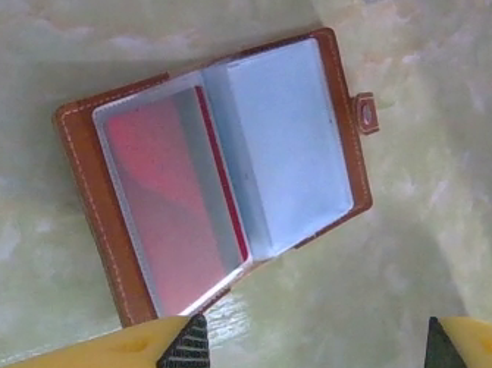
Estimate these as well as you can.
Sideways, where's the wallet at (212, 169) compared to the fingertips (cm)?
4.7 cm left
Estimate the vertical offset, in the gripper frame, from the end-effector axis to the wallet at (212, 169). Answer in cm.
6.8 cm down
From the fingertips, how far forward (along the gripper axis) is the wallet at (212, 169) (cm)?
around 14.5 cm
